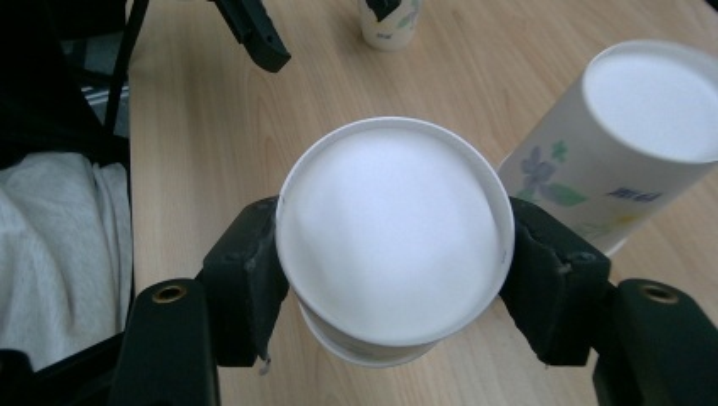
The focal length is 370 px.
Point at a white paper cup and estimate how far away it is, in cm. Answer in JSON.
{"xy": [395, 217], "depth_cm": 9.1}
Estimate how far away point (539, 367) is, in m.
0.247
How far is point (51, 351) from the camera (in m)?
0.226
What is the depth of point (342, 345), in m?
0.095
